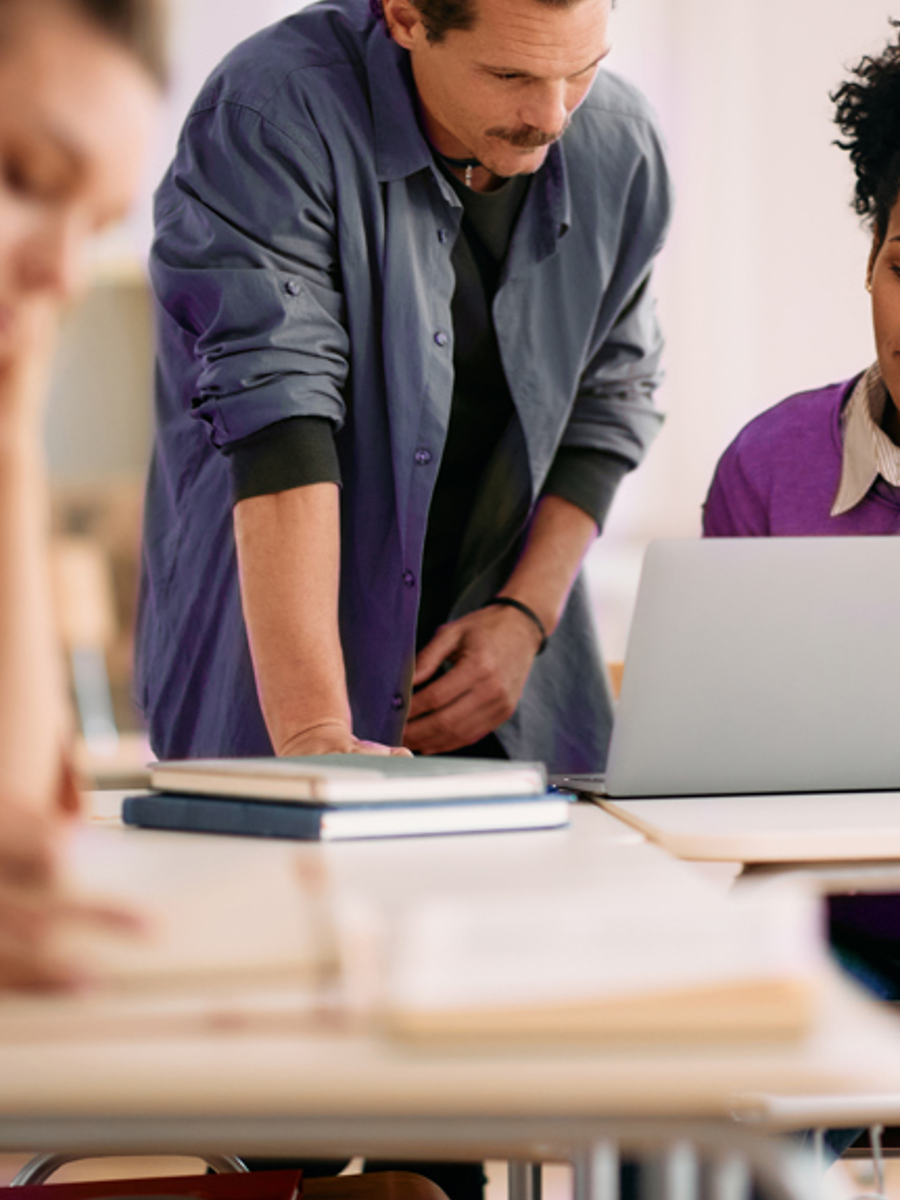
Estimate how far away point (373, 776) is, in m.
3.720
